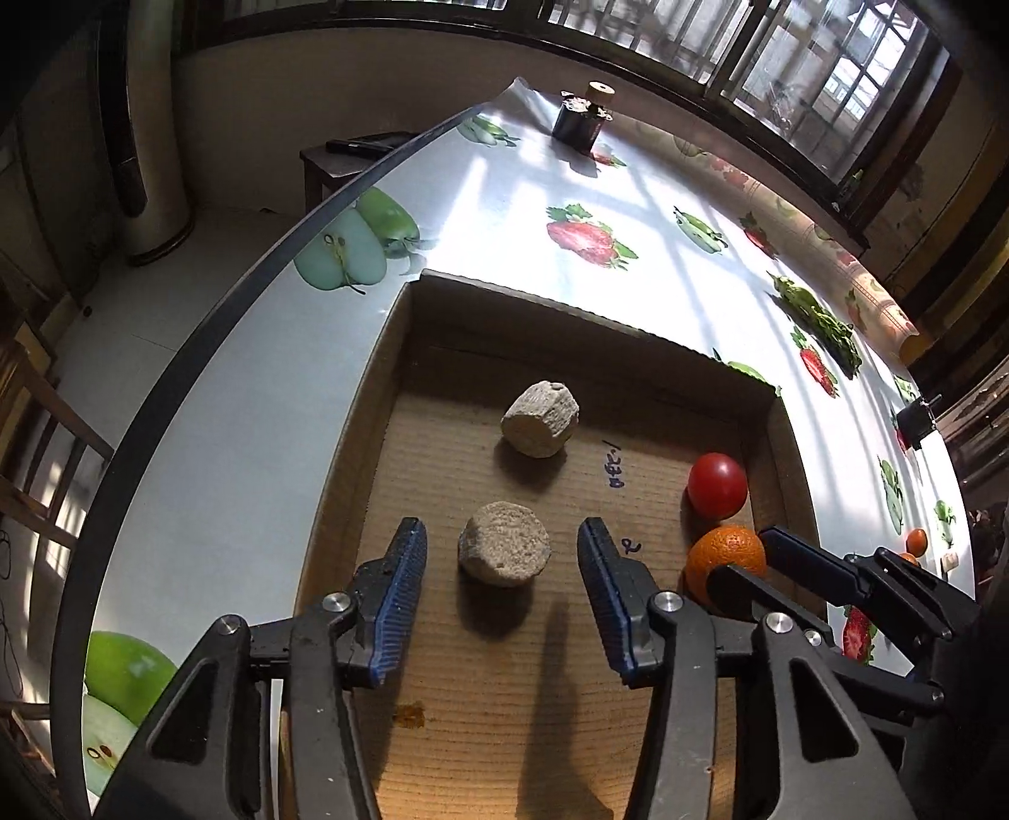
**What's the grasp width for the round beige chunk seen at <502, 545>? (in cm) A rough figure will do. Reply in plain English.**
The round beige chunk seen at <502, 545> is roughly 3 centimeters across.

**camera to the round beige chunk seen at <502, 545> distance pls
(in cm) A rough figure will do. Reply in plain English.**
From the look of it, the round beige chunk seen at <502, 545> is 12 centimeters from the camera.

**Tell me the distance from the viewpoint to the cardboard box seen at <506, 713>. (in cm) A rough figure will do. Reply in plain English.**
The cardboard box seen at <506, 713> has a depth from the camera of 11 centimeters.

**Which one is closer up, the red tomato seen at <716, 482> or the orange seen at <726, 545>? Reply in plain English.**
Of the orange seen at <726, 545> and the red tomato seen at <716, 482>, the one nearer the lens is the orange.

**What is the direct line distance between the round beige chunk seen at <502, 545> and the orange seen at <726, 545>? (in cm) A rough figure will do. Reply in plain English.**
Between the round beige chunk seen at <502, 545> and the orange seen at <726, 545>, the distance is 9 centimeters.

